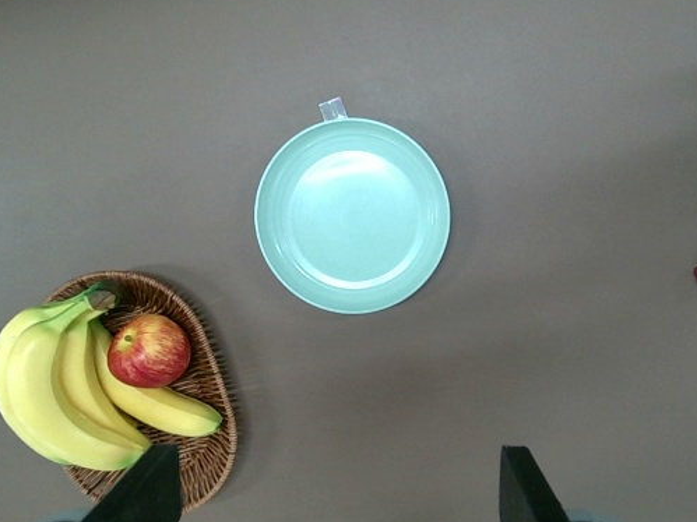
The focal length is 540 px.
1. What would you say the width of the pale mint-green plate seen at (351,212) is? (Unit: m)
0.199 m.
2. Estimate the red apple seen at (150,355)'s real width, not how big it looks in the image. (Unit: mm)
77 mm.
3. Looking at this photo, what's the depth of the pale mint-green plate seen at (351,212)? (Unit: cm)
56.6 cm.
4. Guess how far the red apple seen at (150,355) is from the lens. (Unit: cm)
52.6 cm.
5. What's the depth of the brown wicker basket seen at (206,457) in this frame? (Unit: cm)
59.9 cm.
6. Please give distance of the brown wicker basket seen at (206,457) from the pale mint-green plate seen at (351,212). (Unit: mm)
316 mm.
